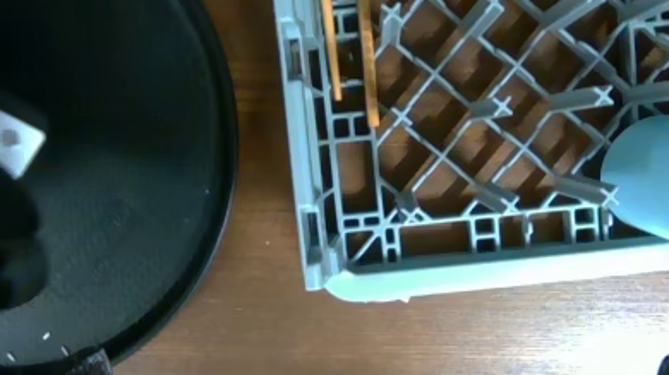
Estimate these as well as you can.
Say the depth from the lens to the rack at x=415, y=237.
About 38.0 centimetres
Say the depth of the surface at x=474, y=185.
About 36.6 centimetres
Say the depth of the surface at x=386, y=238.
About 37.9 centimetres
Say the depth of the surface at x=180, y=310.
About 39.3 centimetres
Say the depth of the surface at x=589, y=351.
About 38.9 centimetres
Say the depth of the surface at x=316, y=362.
About 40.6 centimetres
